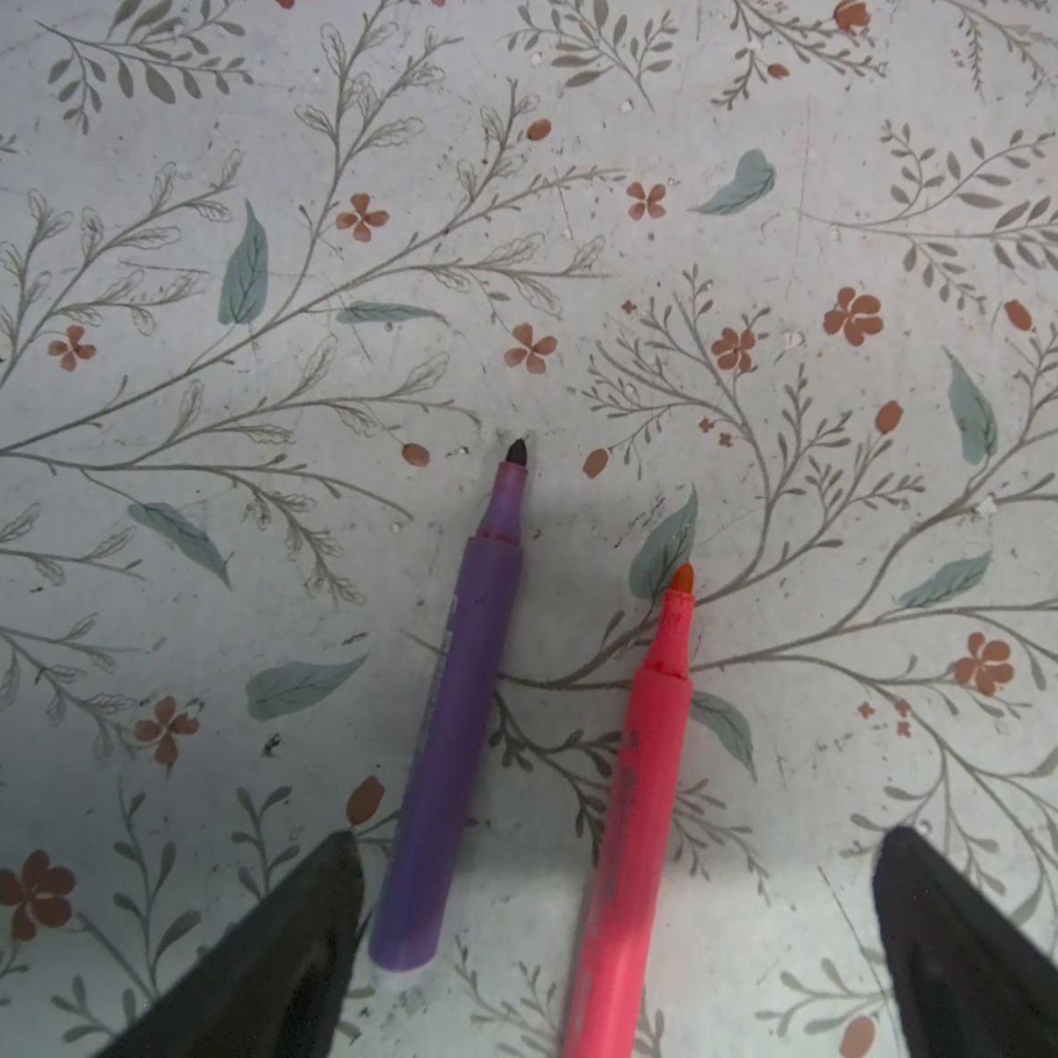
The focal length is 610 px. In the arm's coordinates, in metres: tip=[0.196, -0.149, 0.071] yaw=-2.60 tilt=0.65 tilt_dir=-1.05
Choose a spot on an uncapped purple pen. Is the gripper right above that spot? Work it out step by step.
Uncapped purple pen: pixel (448, 755)
Spot straight below the gripper: (608, 785)
Error right in the image ≈ -0.038 m
Error up in the image ≈ 0.008 m
Image right, in the arm's axes = (cos(yaw), sin(yaw)) = (cos(-2.60), sin(-2.60)) = (-0.857, -0.516)
Image up, in the arm's axes = (-sin(yaw), cos(yaw)) = (0.516, -0.857)
Move = error right × image right + error up × image up = -0.038 × (-0.857, -0.516) + 0.008 × (0.516, -0.857) = (0.037, 0.013) m
Goal = tip + move = (0.196, -0.149) + (0.037, 0.013) = (0.233, -0.136) m
Distance to move = √(0.037² + 0.013²) = 0.039 m
Lined up (within 0.02 m)? 0.039 ≥ 0.02, so no
